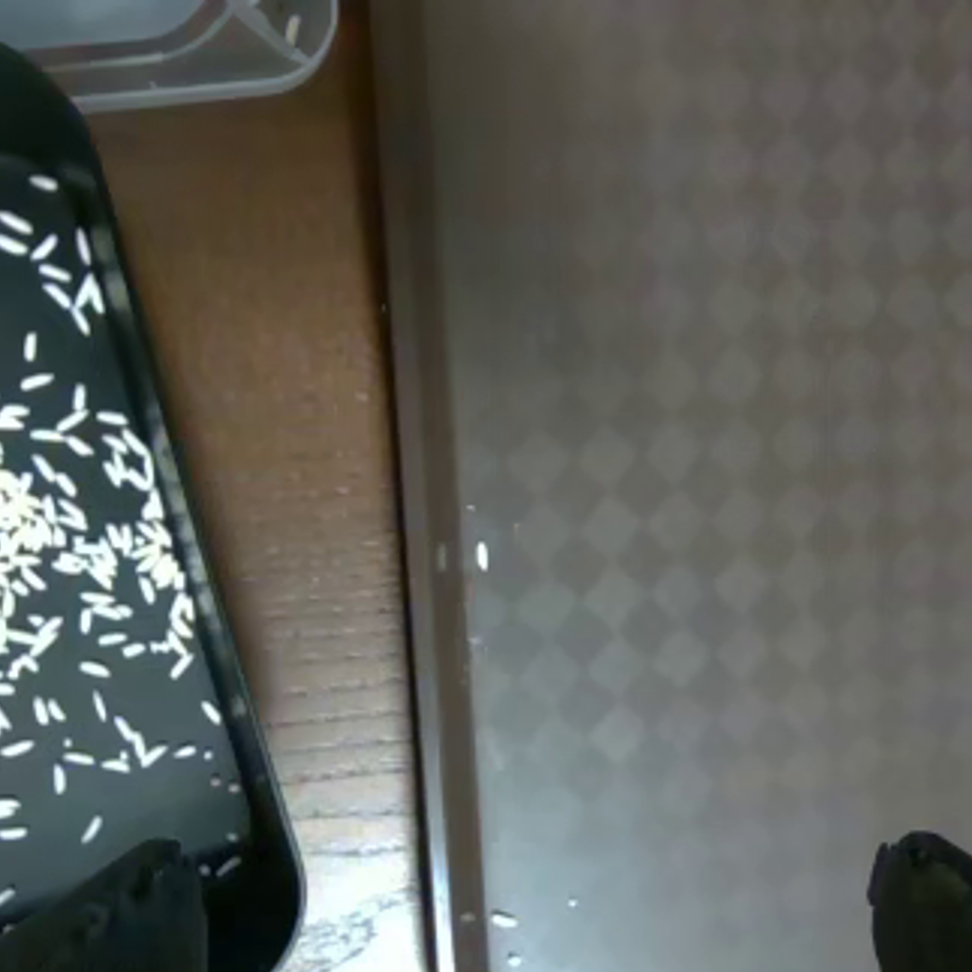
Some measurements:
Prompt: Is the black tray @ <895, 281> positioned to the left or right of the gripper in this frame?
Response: Should be right.

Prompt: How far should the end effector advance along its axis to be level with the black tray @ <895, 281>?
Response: 8 in forward.

